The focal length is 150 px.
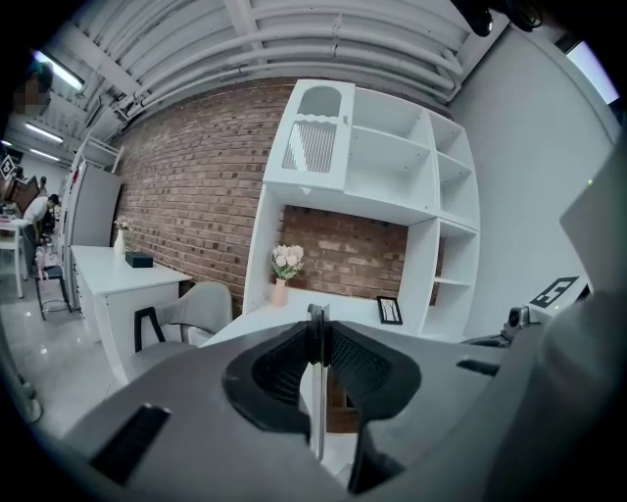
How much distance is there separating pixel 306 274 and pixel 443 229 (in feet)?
2.459

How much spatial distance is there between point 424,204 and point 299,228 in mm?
648

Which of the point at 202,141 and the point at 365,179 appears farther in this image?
the point at 202,141

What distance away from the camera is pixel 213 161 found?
85.3cm

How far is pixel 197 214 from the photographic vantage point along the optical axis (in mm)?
849

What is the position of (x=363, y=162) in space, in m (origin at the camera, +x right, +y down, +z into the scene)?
(0.274, -0.497, 0.739)

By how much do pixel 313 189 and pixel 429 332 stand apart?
786 mm

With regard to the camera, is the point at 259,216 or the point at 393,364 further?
the point at 259,216

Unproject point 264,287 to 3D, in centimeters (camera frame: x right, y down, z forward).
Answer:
(-24.5, 17.9, 67.5)

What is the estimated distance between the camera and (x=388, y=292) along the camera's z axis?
0.803 meters

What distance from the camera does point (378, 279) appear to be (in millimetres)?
806

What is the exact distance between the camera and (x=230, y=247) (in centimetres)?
83.4

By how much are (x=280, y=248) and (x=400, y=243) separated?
0.677 meters

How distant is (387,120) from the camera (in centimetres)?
66.9

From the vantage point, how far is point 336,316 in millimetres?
668

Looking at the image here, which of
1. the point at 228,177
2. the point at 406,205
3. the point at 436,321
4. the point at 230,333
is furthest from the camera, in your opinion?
the point at 228,177

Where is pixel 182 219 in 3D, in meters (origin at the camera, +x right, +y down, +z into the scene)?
(-0.966, -0.228, 0.854)

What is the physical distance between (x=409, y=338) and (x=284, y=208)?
0.845 meters

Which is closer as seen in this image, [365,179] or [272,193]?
[272,193]

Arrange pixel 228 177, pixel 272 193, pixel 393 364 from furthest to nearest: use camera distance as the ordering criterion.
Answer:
pixel 228 177
pixel 272 193
pixel 393 364

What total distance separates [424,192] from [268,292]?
0.908 meters

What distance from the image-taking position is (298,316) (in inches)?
24.05

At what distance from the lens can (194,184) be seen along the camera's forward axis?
85.5 cm
